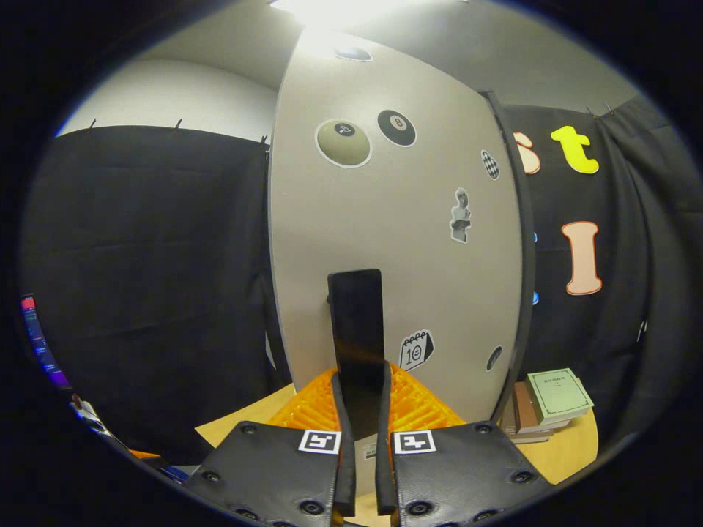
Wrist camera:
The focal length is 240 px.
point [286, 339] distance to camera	113 millimetres
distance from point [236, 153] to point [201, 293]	415 millimetres
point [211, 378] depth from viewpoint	471 millimetres
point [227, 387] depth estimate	491 millimetres
